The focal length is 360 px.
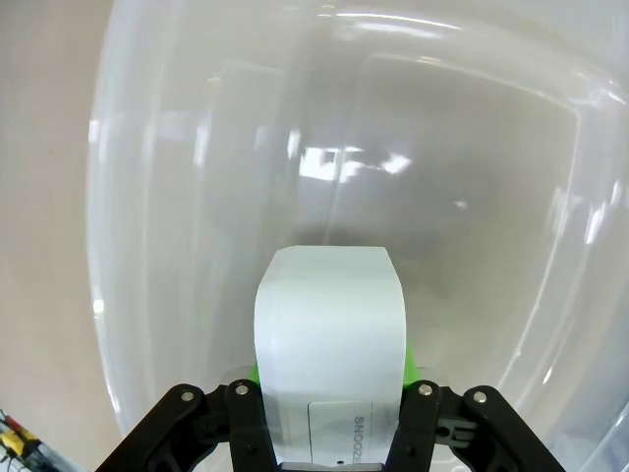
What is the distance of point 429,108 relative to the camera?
0.467 ft

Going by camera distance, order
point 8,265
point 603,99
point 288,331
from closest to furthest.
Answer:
point 288,331
point 603,99
point 8,265

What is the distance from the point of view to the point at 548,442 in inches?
7.24

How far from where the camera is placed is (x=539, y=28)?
115 mm

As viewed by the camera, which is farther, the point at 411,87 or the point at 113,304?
the point at 113,304

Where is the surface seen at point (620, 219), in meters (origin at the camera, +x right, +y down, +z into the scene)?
(0.160, -0.012, 0.137)

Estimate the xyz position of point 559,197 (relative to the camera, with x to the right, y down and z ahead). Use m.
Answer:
(0.117, -0.022, 0.142)

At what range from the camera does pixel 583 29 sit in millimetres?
109

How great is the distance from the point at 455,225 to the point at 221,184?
0.113 m

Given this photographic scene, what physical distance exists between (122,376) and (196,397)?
0.178m

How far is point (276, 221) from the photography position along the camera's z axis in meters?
0.169

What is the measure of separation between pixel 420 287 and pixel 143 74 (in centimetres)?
17.9

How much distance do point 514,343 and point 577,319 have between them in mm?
41

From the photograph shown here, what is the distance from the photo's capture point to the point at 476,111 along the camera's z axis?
0.139 m

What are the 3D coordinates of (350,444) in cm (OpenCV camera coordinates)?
(1.2, 6.8, 10.6)

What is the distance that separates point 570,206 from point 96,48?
0.269 metres

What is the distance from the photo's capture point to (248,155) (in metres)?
0.162

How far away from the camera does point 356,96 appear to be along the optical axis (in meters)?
0.147

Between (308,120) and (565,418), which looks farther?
(565,418)

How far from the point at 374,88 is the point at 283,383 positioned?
0.403 ft

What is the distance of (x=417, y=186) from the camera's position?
0.153m

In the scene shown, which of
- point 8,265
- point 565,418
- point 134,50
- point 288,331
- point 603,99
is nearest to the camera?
point 288,331
